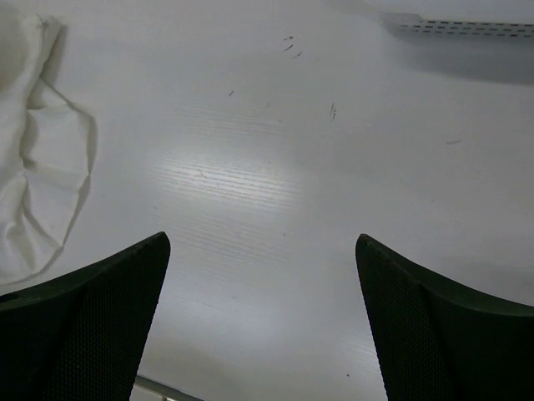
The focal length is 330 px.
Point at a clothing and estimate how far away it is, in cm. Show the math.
Pixel: (33, 167)
Edges: (47, 17), (47, 266)
Apparent size = 266 − 17 = 249 px
Physical size ≈ 33.7 cm
Depth = focal length × physical size ÷ apparent size = 330 × 33.7 ÷ 249 = 44.7 cm
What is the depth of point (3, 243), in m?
0.441
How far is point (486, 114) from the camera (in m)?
0.307
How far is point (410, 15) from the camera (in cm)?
24.2
